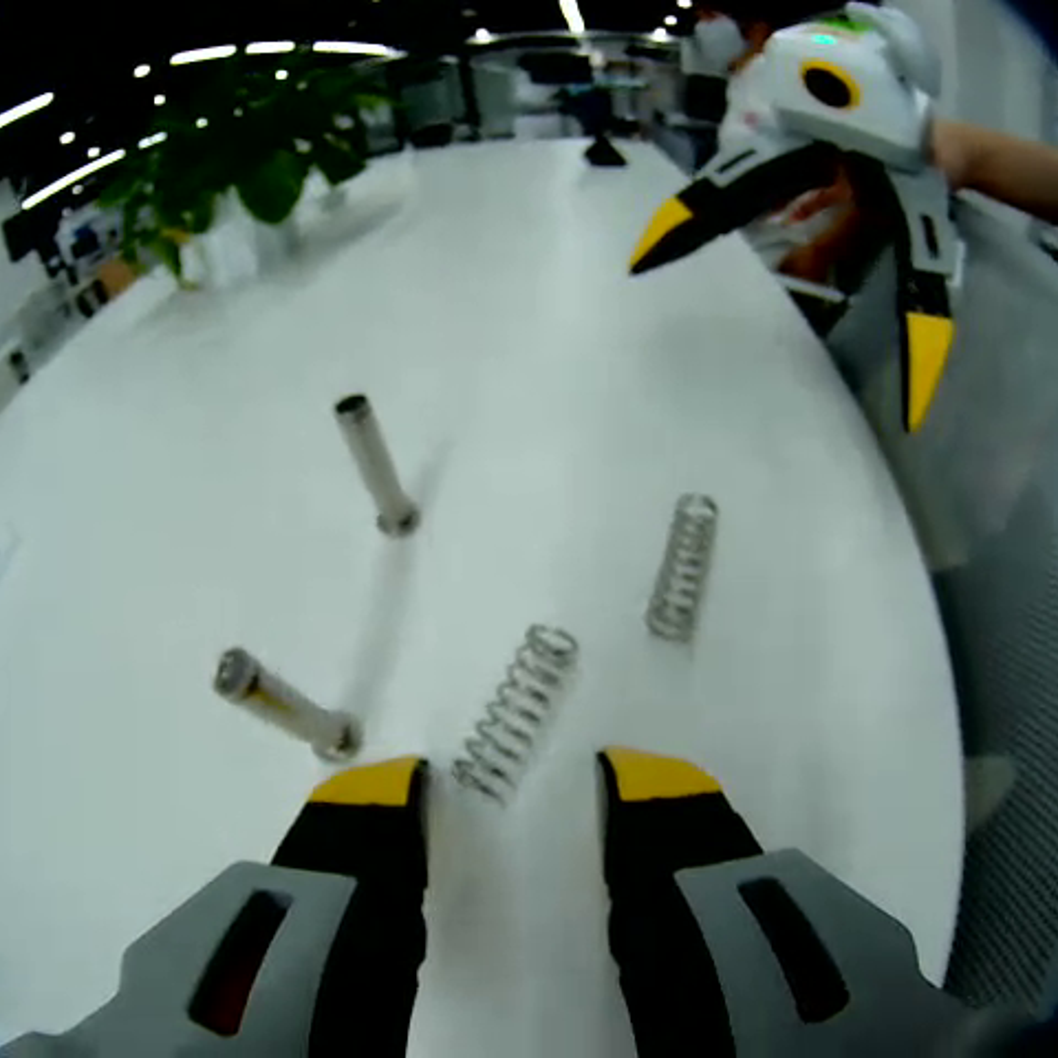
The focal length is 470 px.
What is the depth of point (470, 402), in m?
0.219
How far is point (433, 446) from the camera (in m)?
0.202
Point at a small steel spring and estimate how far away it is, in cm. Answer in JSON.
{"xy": [492, 765], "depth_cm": 12.1}
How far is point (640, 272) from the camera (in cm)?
20.6
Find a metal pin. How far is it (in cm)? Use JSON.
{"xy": [397, 516], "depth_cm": 17.1}
